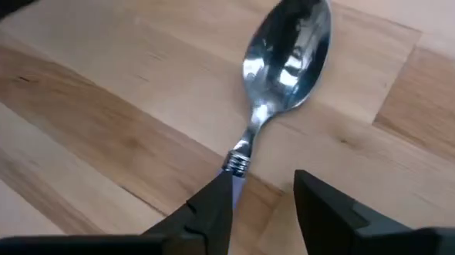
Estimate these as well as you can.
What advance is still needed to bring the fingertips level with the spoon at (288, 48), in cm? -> 2.3 centimeters
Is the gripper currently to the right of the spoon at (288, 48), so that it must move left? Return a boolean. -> False
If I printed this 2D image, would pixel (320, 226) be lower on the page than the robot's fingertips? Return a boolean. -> True
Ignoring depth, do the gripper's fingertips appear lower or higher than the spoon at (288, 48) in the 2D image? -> Lower
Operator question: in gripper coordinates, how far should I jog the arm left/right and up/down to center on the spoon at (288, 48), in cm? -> Right: 1.1 centimeters; up: 5.4 centimeters
